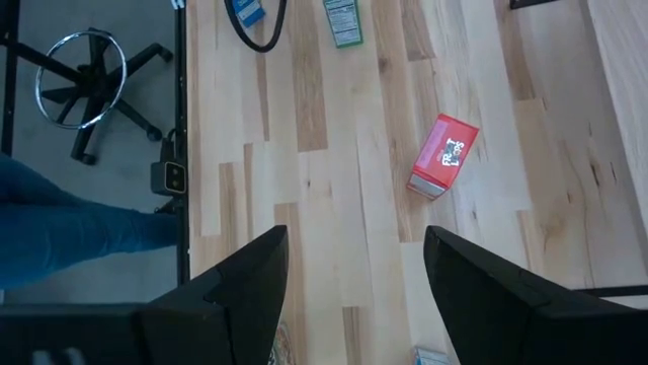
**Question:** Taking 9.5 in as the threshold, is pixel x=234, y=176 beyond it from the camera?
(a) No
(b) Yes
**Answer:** (b)

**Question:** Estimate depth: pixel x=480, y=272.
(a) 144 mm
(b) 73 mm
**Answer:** (b)

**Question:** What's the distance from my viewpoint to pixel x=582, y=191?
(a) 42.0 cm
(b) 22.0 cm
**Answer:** (a)

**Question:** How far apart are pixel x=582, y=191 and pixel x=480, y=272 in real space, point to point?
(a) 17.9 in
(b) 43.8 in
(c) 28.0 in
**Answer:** (a)

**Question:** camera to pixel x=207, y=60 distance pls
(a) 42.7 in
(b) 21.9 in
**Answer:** (b)

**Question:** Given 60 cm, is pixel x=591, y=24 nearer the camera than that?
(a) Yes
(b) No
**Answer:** (a)

